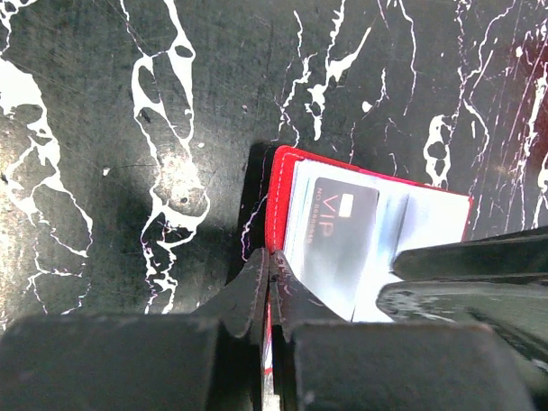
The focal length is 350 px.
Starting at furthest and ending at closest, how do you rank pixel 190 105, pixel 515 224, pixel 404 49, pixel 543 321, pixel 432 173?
pixel 515 224 → pixel 432 173 → pixel 404 49 → pixel 190 105 → pixel 543 321

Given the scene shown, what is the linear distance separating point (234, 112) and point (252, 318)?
0.339 feet

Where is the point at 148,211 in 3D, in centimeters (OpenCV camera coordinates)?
(-5.2, 0.2, 14.5)

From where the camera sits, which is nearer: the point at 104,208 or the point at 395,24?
the point at 104,208

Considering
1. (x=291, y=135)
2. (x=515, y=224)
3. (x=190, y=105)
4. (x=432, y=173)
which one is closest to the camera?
(x=190, y=105)

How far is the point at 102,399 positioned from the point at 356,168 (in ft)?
0.54

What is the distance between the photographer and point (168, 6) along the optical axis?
0.451ft

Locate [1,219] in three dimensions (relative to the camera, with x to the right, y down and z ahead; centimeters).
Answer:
(-9.7, 0.5, 12.3)

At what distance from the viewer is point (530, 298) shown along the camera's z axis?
118mm

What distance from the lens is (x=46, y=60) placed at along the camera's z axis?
0.12 metres

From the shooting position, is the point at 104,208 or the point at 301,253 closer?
the point at 104,208

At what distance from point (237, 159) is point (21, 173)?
8.2 centimetres

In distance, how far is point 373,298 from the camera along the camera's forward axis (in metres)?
0.20

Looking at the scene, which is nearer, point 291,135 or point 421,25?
point 291,135

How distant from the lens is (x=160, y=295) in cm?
15.3

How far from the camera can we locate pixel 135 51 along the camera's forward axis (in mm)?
135

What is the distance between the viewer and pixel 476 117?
22.8 centimetres

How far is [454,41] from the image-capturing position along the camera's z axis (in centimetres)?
20.9

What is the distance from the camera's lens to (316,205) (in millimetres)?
161

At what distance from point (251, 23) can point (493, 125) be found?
0.593 ft

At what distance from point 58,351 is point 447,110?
23.4 centimetres

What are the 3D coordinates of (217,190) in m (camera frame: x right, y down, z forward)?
(-0.025, -0.007, 0.158)

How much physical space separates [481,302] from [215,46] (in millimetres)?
145
